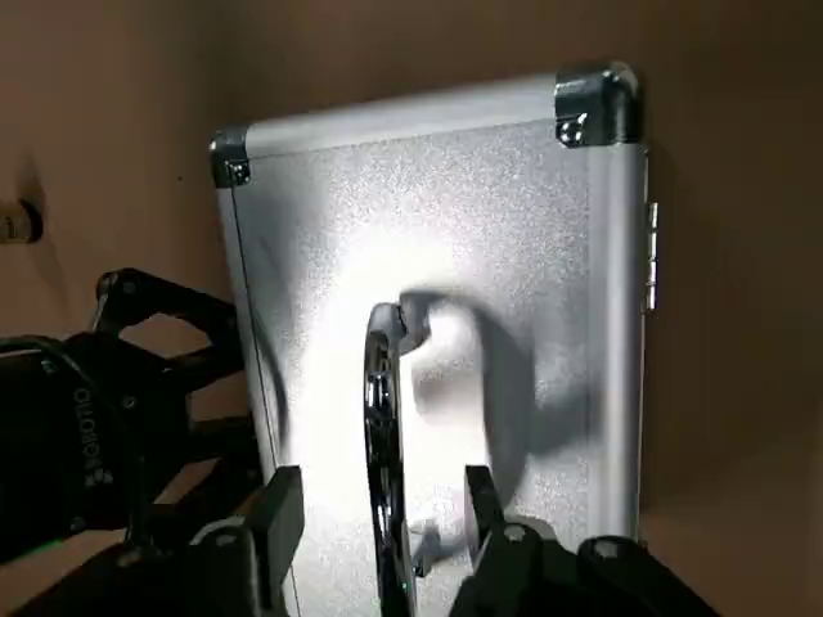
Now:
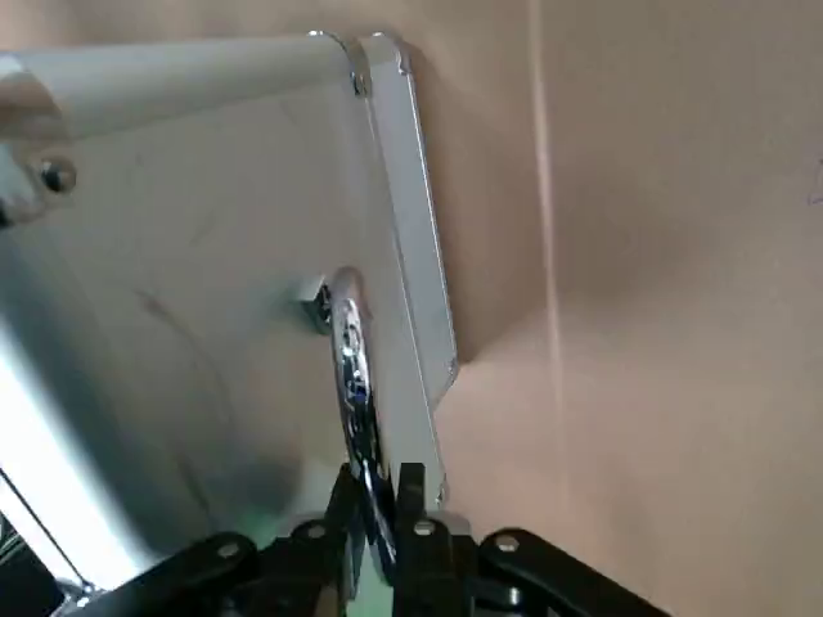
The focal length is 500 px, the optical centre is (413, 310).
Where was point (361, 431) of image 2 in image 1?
moved
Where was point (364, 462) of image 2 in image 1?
moved
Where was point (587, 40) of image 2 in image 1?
out of view
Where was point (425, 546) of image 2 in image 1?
on the gripper
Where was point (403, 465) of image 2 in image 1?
on the gripper
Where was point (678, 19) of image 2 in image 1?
out of view
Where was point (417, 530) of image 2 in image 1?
on the gripper
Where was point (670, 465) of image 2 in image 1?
out of view
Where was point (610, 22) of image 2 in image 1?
out of view
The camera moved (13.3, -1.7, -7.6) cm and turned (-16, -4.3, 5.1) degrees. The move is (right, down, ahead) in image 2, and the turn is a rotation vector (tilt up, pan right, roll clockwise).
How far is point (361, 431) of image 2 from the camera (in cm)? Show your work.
Match in image 1: it moved, so can't triangulate
Estimated depth: about 13.7 cm
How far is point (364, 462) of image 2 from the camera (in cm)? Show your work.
Match in image 1: it moved, so can't triangulate
Estimated depth: about 13.8 cm
